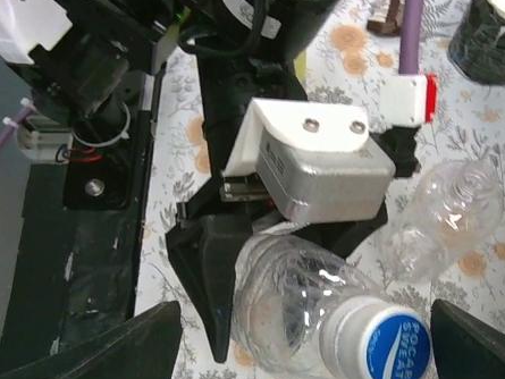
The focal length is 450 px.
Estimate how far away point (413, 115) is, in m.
0.17
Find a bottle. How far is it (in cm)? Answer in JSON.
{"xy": [455, 209], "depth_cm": 32.8}
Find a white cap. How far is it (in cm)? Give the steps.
Pixel: (373, 339)
Edges: (323, 328), (428, 363)
Size in pixels = √((428 - 323)² + (363 - 328)²) = 111 px
Actual size ≈ 3.7 cm
Depth = focal length · actual size / size in pixels = 450 · 3.7 / 111 = 15.0 cm
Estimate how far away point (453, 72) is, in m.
0.55
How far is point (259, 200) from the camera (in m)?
0.21
